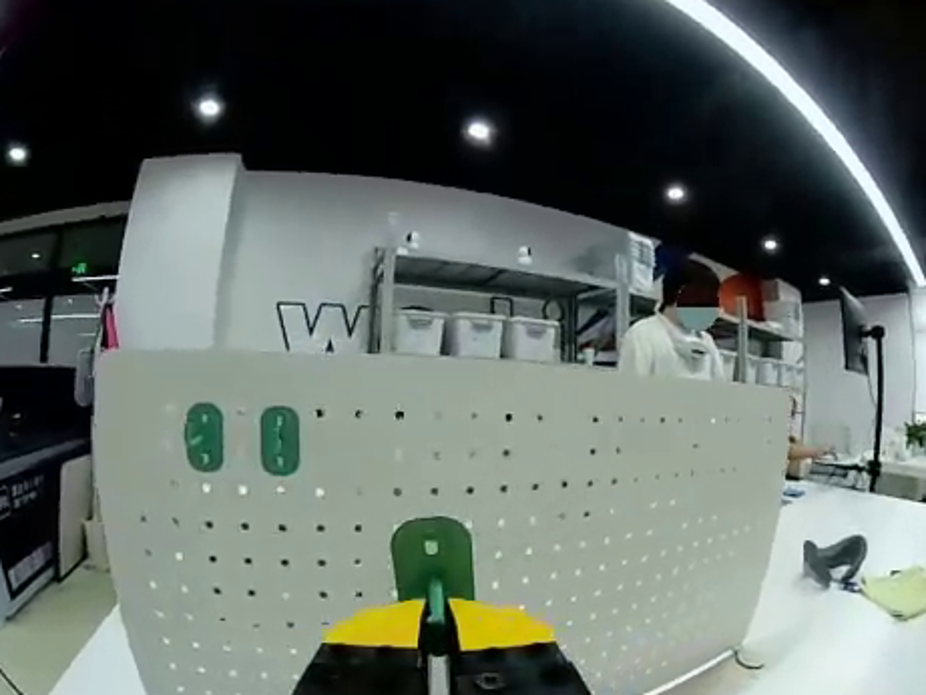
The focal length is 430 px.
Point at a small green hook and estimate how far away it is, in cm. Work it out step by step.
Position in the image: (432, 563)
Opposite edges: (395, 582), (472, 577)
Size in pixels = √((472 − 395)² + (582 − 577)²) = 77 px
Actual size ≈ 2.3 cm
Depth = focal length × actual size ÷ size in pixels = 430 × 2.3 ÷ 77 = 12.8 cm
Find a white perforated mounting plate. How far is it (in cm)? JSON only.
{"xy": [579, 513], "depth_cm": 31.5}
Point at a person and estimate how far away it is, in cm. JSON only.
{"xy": [683, 322], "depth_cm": 140.0}
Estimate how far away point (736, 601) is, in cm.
39.1
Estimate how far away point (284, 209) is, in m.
2.52
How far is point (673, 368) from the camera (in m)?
1.39
